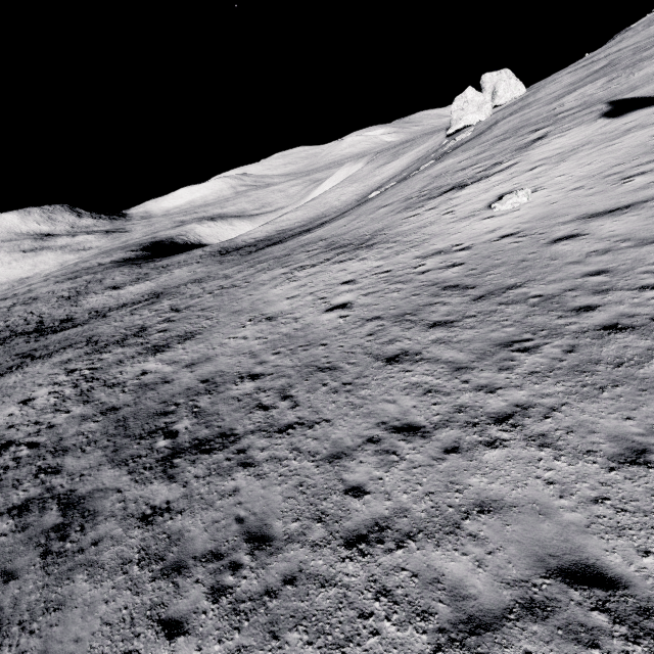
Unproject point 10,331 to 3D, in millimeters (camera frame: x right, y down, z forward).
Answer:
(-42828, 623, 44281)

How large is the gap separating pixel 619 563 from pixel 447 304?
896 cm

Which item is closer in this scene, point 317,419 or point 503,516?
point 503,516

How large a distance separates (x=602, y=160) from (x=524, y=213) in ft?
17.9

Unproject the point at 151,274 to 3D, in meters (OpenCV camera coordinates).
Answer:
(-32.51, -9.76, 60.66)

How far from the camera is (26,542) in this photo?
364 inches

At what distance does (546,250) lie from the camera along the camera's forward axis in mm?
12797

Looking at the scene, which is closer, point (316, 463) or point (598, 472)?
point (598, 472)

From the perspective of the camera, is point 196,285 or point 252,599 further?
point 196,285

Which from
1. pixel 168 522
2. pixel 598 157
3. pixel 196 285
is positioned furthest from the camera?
pixel 196 285

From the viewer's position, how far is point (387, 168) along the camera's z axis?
7062 cm

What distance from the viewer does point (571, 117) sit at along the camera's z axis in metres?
26.4

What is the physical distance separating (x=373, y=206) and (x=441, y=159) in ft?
35.0

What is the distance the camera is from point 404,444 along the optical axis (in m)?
7.81

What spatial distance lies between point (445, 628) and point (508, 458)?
126 inches

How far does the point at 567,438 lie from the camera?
6465 millimetres

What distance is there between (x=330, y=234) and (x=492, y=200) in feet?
52.9

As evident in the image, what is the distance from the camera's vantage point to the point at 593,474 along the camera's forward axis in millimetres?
5766

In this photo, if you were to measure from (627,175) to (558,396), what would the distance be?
1408 cm

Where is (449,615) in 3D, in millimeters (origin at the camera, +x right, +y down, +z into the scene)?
(1812, 4283, 4852)

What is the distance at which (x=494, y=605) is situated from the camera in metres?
4.77

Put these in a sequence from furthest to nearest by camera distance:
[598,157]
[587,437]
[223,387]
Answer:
[598,157] > [223,387] > [587,437]

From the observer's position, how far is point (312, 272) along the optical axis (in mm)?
23562
